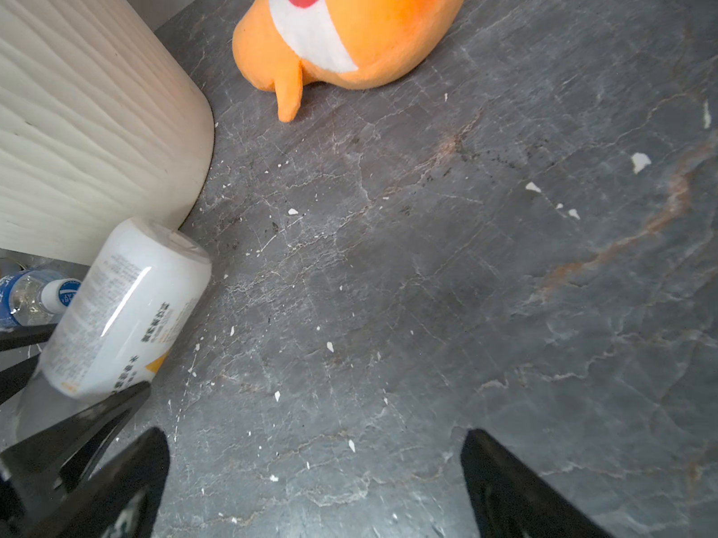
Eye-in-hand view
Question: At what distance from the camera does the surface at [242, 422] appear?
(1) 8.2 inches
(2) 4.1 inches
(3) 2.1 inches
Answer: (1) 8.2 inches

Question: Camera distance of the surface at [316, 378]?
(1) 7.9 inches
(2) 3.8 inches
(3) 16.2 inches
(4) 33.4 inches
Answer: (1) 7.9 inches

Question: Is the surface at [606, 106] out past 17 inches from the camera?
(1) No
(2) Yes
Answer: (1) No

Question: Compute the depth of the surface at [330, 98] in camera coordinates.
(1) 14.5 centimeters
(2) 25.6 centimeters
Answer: (2) 25.6 centimeters

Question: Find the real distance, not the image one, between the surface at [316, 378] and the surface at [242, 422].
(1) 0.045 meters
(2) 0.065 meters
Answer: (2) 0.065 meters

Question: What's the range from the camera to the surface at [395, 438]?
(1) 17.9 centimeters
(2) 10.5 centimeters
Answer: (1) 17.9 centimeters

